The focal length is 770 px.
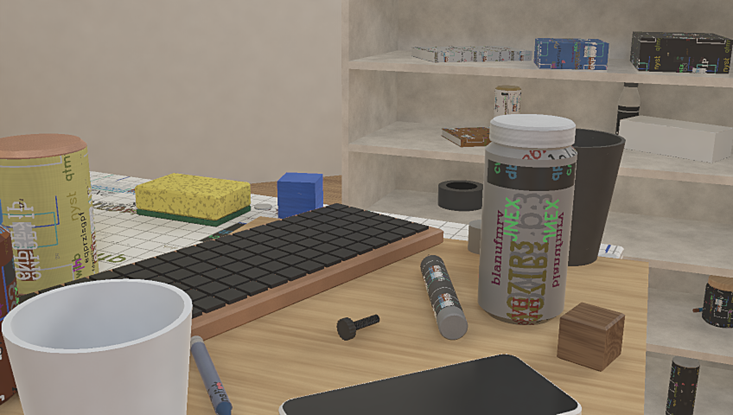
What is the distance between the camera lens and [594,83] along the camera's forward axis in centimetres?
176.0

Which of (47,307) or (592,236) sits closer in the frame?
(47,307)

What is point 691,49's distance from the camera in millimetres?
1440

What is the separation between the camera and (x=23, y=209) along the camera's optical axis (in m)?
0.541

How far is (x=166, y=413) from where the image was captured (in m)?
0.293

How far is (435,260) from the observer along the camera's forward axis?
586 mm

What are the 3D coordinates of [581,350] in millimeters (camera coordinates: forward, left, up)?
(461, -129, -86)

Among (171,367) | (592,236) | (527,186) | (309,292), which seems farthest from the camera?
(592,236)

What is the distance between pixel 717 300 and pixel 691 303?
0.469 feet

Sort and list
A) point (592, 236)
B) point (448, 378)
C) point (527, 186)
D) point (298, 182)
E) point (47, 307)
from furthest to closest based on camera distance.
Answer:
1. point (298, 182)
2. point (592, 236)
3. point (527, 186)
4. point (448, 378)
5. point (47, 307)

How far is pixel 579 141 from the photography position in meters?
0.667

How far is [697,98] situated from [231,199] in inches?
51.02

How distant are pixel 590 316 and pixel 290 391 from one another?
0.185m

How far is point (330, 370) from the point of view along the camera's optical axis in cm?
45.7

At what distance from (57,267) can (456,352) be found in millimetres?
296

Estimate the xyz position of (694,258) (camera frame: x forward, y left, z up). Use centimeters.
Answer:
(150.6, -64.4, -10.1)

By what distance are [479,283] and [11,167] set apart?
33.5 centimetres

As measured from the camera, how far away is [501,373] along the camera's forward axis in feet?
1.437

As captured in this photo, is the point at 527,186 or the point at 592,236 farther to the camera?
the point at 592,236

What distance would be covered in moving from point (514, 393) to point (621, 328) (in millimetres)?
95

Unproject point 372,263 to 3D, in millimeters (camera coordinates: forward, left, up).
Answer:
(610, -5, -44)

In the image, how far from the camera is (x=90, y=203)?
0.580 metres

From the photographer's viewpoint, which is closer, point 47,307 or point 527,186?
point 47,307
